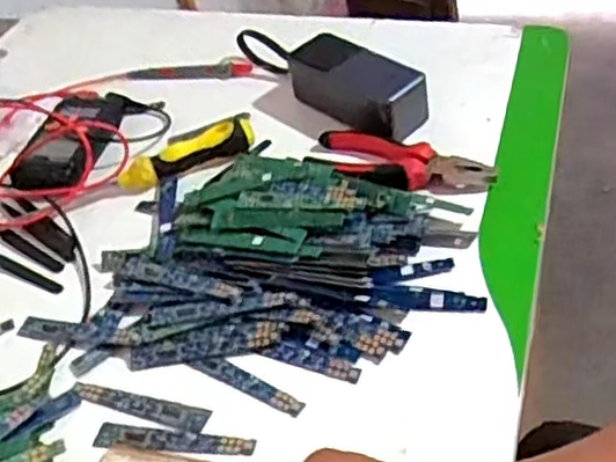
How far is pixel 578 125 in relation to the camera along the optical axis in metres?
1.628

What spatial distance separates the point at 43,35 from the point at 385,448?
2.088ft

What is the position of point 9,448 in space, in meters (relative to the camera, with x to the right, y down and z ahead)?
(-0.174, 0.127, 0.494)

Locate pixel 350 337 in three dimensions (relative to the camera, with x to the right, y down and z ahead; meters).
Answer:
(0.029, 0.069, 0.512)

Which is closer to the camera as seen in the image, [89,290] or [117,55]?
[89,290]

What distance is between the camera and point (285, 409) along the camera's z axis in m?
0.492

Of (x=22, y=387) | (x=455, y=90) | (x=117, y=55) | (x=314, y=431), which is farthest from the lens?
(x=117, y=55)

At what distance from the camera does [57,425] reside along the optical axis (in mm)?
514

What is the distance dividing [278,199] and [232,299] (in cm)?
8.6

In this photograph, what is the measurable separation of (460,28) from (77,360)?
18.24 inches

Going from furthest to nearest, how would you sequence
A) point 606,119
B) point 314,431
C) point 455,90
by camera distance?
point 606,119 → point 455,90 → point 314,431

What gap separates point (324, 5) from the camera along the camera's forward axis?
6.098 ft

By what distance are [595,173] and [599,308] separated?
350 millimetres

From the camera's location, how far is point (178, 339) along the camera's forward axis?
538 mm

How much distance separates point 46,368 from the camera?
0.544 m

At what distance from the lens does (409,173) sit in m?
0.598

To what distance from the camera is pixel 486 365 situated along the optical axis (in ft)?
1.593

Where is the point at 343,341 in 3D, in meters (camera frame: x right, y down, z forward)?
(0.024, 0.071, 0.512)

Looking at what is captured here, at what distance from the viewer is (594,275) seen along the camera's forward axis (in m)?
1.304

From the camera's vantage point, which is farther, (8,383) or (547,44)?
(547,44)

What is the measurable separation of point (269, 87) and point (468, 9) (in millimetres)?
2276

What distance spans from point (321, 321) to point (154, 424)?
12.0 centimetres

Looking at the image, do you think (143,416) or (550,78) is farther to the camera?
(550,78)
